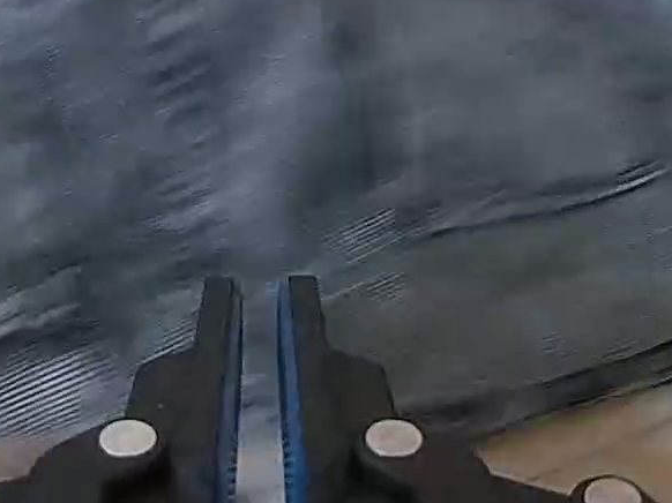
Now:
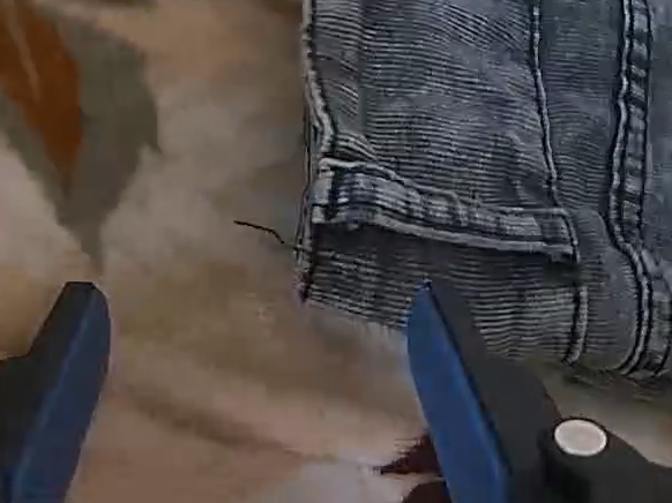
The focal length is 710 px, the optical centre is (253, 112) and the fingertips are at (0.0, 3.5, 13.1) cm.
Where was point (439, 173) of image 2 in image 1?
out of view
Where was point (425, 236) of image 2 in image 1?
out of view
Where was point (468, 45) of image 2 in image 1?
out of view
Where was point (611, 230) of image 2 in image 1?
[164, 274]
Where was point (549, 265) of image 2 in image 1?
[40, 340]
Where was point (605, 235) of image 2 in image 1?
[151, 284]
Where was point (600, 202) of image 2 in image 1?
[148, 247]
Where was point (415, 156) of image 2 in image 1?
out of view
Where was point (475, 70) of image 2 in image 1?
out of view
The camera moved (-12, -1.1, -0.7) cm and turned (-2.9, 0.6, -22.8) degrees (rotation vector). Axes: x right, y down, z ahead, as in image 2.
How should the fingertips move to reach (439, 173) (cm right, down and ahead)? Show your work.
In image 1: out of view, so can't triangulate
Depth ≈ 14.3 cm
Right of the camera = (x − centre x) × depth / focal length = (439 − 253) × 14.3 / 710 = 3.7 cm
Down from the camera = (y − centre y) × depth / focal length = (173 − 112) × 14.3 / 710 = 1.2 cm
Offset = (right, down, depth) − fingertips = (3.7, 1.2, 14.3) − (0.0, 3.5, 13.1) = (3.7, -2.3, 1.2) cm
Is that point where the fingertips would close? no
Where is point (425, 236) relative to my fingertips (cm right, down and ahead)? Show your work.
In image 1: out of view, so can't triangulate
Depth ≈ 13.1 cm
Right of the camera ≈ 3.3 cm
Down from the camera ≈ 2.4 cm
Offset = (right, down, depth) − fingertips = (3.3, 2.4, 13.1) − (0.0, 3.5, 13.1) = (3.3, -1.1, 0.0) cm
Is that point where the fingertips would close? maybe
